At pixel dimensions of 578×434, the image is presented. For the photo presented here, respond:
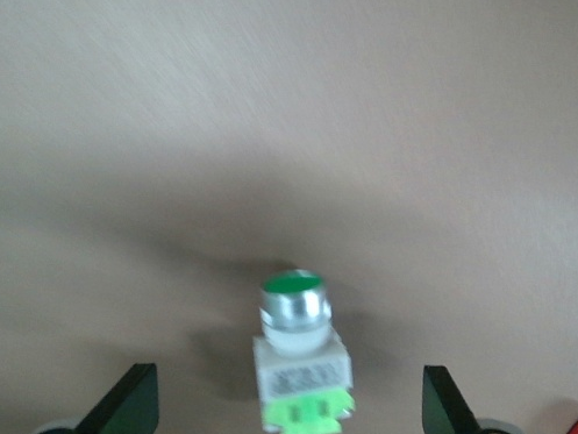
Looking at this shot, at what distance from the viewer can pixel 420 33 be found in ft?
0.61

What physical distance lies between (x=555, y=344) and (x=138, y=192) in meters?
0.22

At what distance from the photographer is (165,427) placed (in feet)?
0.70

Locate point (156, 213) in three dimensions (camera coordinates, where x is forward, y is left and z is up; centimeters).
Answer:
(18.9, 5.4, 0.2)

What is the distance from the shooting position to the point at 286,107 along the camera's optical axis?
18.7 centimetres

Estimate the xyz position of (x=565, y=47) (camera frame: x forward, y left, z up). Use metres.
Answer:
(0.197, -0.128, 0.079)

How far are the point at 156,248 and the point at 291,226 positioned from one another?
0.06m

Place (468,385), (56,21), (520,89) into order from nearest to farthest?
(56,21) → (520,89) → (468,385)

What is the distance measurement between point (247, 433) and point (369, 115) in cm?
16.0

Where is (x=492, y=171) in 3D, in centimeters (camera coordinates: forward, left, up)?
(20.6, -9.6, 2.1)

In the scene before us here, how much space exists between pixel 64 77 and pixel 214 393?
14.8cm

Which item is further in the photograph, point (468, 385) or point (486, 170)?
point (468, 385)

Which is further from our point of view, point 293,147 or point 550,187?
point 550,187

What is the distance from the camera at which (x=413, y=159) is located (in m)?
0.20

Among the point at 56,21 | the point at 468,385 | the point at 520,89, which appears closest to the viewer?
the point at 56,21

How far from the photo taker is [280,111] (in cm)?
18.7

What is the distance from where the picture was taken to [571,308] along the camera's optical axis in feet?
0.76

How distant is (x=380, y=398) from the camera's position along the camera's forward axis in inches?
8.88

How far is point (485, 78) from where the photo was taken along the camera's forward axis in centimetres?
19.5

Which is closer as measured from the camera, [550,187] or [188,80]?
[188,80]

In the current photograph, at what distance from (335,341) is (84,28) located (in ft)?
0.51

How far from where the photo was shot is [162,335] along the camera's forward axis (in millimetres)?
202

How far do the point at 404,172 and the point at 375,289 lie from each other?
56mm
